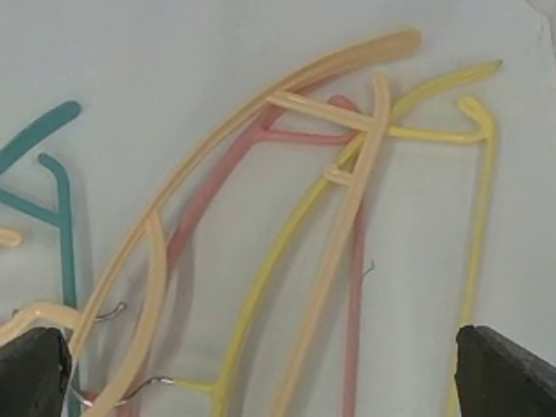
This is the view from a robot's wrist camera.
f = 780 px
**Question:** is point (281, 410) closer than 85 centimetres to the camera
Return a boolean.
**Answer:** true

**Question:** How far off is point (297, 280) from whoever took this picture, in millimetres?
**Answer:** 410

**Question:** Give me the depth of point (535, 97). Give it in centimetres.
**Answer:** 44.0

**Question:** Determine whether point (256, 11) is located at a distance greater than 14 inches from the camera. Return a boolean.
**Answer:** true

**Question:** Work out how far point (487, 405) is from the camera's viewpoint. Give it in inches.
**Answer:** 5.1

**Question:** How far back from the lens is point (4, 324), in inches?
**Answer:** 16.1

